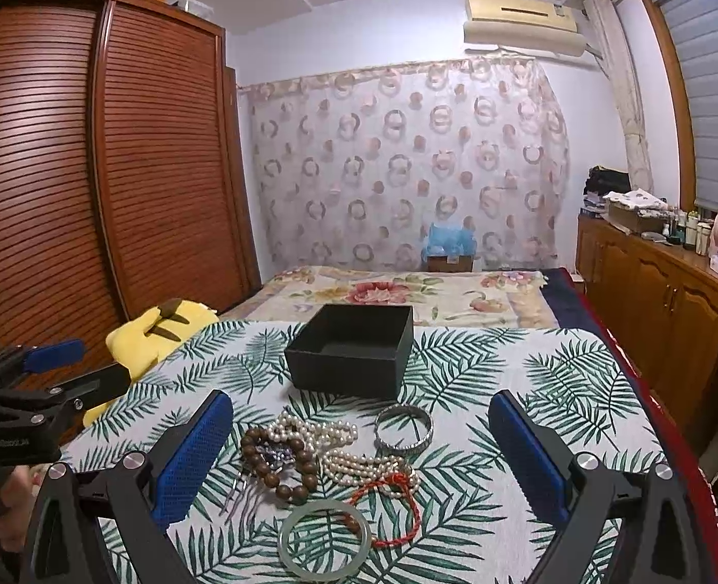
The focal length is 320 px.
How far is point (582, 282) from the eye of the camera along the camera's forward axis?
180.4 cm

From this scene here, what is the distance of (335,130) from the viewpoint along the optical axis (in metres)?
2.041

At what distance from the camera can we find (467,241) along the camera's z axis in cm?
204.6

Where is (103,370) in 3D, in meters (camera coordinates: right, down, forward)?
(-0.134, 0.039, 0.121)

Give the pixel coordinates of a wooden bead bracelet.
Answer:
[281, 466]

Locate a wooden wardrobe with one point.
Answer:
[81,166]

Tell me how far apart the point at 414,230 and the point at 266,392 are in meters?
1.975

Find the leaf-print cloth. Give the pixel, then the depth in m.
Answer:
(516, 371), 0.340 m

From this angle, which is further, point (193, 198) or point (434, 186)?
point (434, 186)

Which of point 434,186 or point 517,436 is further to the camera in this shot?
point 434,186

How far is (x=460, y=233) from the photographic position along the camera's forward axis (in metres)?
2.074

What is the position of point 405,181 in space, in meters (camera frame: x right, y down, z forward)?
(0.316, -0.767, 2.079)

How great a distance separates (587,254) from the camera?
173.1cm

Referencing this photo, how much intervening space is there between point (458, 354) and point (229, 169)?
1.360m

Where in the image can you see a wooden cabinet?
(677,295)

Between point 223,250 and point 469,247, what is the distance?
60.21 inches

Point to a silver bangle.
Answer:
(404, 430)

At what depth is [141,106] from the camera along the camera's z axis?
0.770 metres

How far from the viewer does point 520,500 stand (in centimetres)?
18.6

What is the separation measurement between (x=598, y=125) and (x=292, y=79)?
2.254 meters

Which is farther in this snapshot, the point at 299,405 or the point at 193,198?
the point at 193,198

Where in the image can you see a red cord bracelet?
(398,509)

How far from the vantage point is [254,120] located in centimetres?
211.6
